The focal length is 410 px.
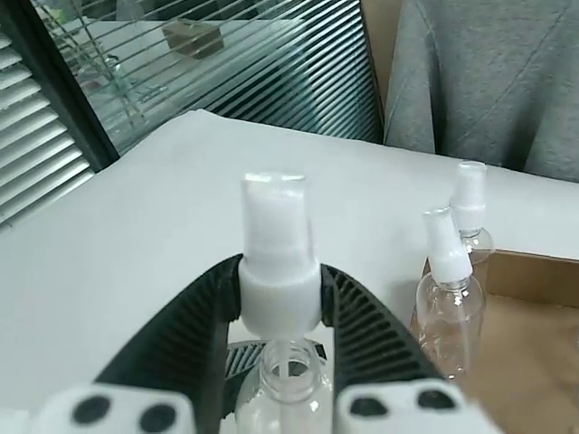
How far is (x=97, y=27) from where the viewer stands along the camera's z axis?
2.218ft

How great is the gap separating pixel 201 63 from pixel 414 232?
0.619 meters

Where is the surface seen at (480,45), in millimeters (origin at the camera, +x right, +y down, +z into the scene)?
(190, -180, 429)

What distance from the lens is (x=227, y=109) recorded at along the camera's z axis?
0.922 metres

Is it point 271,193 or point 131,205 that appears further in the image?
point 131,205

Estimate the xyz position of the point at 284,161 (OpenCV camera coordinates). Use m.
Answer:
(-0.022, -0.084, 0.610)

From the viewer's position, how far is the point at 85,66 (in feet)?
2.236

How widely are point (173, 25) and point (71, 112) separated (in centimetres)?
26.9

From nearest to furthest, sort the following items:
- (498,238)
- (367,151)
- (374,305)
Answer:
1. (374,305)
2. (498,238)
3. (367,151)

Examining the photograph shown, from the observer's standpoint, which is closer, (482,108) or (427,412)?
(427,412)

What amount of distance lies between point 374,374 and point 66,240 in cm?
58.4

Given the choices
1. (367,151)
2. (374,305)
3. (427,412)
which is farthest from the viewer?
(367,151)

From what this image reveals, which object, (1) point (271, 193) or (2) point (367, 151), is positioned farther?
(2) point (367, 151)

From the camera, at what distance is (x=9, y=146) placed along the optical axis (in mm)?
602

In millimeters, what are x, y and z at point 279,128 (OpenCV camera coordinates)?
(-35, -152, 696)

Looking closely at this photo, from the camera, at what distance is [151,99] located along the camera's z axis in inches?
30.90

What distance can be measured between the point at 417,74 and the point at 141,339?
19.50 inches

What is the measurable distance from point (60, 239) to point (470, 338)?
0.540 meters

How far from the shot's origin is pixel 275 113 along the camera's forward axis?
3.396 ft

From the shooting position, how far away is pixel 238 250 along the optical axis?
479 millimetres

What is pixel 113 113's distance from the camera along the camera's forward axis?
738mm

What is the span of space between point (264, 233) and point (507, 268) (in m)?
0.282

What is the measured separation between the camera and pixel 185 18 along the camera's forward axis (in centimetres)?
79.4
